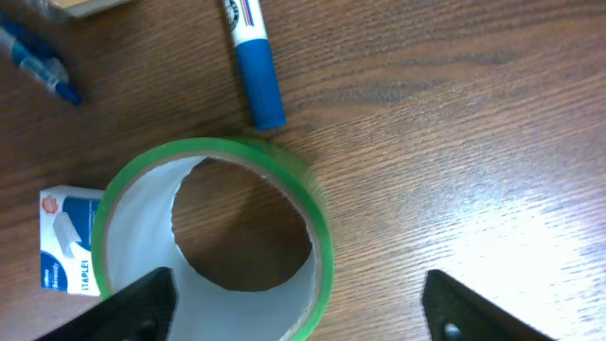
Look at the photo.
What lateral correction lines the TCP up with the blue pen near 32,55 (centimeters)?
Around 12.9 cm left.
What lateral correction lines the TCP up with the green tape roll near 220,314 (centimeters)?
Around 3.8 cm left.
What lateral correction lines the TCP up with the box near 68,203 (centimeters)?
Around 11.2 cm left.
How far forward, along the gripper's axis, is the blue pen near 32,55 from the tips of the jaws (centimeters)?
8.3 cm or so.
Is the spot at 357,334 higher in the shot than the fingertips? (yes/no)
No.
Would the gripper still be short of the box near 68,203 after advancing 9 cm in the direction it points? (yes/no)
No
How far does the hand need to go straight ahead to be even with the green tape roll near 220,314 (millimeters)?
Estimated 30 mm.
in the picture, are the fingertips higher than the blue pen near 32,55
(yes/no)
No.
